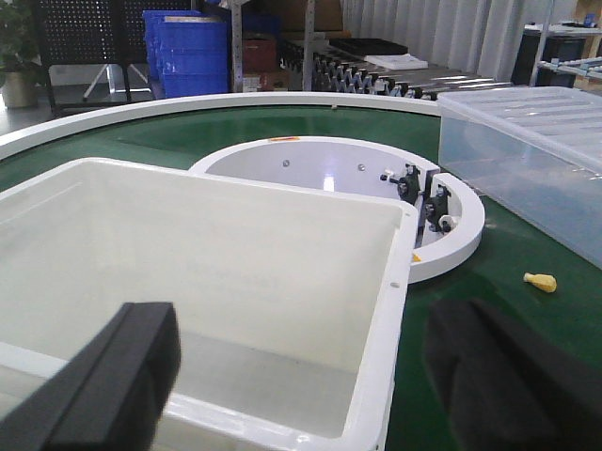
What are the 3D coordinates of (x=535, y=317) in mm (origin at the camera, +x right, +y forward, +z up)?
(330, 657, -149)

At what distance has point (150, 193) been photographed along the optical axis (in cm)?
52.8

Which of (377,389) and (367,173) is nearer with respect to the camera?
(377,389)

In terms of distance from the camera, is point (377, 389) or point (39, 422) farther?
point (377, 389)

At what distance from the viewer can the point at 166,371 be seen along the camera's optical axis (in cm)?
10.5

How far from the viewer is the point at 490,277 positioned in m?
0.744

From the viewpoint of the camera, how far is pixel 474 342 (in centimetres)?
10.1

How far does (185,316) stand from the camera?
0.587 m

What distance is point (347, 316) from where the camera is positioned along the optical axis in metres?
0.514

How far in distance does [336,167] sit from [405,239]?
87.4 cm

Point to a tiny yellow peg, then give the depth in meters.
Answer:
(540, 280), 0.718 meters

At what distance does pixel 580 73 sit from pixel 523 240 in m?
1.835

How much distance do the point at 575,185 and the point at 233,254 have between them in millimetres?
603

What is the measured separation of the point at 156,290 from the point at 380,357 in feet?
1.267

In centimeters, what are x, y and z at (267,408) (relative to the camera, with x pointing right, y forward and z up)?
(-3.5, 50.3, -21.3)

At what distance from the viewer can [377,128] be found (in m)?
1.511

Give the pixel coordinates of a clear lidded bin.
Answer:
(527, 150)

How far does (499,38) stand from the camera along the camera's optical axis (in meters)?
2.605
